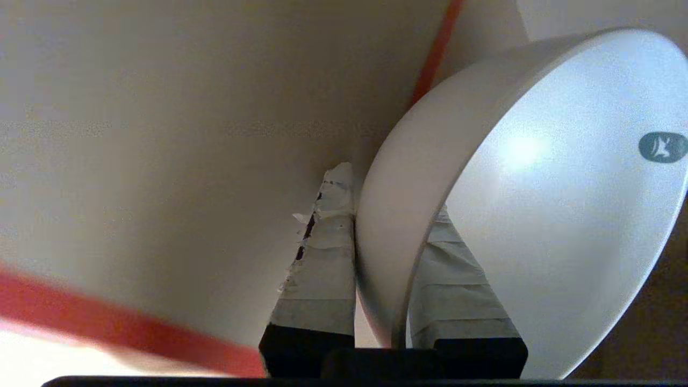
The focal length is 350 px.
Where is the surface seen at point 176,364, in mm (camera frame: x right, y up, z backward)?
(-84, -83, -170)

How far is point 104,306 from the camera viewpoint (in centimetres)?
14.2

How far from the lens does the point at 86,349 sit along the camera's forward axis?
0.14 meters

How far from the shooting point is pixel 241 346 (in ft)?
0.62

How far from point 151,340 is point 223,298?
0.04 meters

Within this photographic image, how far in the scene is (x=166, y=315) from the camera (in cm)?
16.0

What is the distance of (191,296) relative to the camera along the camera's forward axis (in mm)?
160

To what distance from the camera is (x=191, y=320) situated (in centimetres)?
16.8

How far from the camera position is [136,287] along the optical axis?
0.15 metres

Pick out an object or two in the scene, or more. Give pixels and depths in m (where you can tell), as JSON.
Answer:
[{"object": "dish", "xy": [538, 214]}, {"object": "red-edged shelf", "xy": [107, 317], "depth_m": 0.145}]

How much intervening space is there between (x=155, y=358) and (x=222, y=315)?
35 mm

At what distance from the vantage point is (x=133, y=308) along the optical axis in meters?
0.15

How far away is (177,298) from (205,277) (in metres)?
0.02

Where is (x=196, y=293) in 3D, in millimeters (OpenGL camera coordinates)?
(-69, -45, -160)
